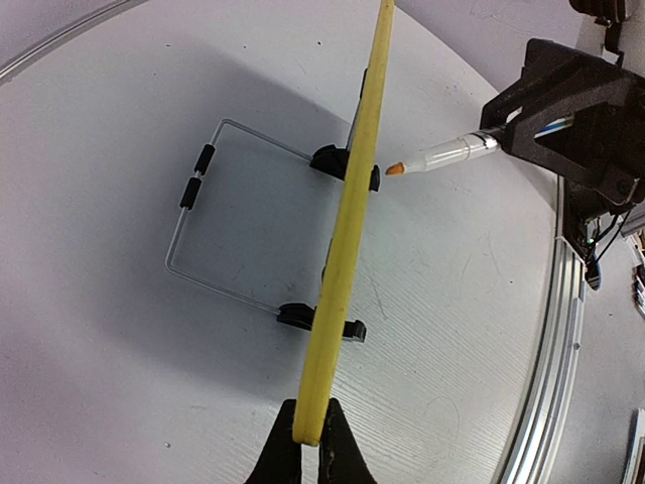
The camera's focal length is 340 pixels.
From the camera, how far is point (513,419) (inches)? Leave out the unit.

12.6

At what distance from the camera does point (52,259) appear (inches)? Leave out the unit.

8.5

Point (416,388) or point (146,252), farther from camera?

point (416,388)

